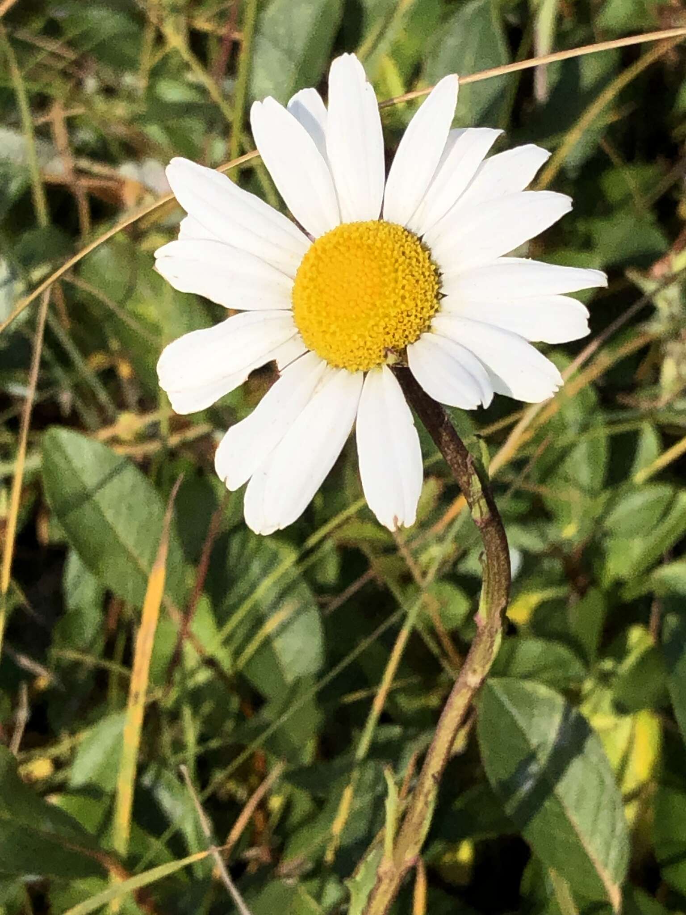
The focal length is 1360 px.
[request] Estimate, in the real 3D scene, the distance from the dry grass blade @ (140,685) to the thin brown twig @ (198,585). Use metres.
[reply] Approx. 0.014 metres
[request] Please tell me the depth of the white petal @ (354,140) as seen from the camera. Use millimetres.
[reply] Approx. 132 millimetres
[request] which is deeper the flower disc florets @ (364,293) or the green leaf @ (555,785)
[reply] The green leaf
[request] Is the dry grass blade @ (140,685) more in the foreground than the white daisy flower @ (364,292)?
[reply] No
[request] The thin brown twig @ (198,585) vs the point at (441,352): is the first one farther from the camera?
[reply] Yes
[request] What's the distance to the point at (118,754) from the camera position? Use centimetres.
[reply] Approx. 16.8 centimetres
